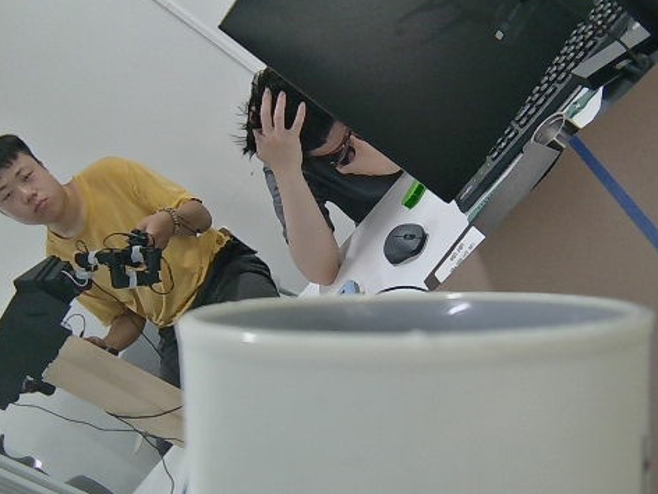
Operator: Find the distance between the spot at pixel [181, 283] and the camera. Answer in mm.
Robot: About 2026 mm
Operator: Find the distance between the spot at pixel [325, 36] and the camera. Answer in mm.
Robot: About 667 mm
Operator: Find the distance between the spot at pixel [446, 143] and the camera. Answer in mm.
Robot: About 727 mm
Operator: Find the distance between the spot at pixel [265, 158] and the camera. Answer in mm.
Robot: About 1261 mm
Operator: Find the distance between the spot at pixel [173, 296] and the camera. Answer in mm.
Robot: About 2025 mm
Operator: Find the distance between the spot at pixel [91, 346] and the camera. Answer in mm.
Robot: About 1645 mm
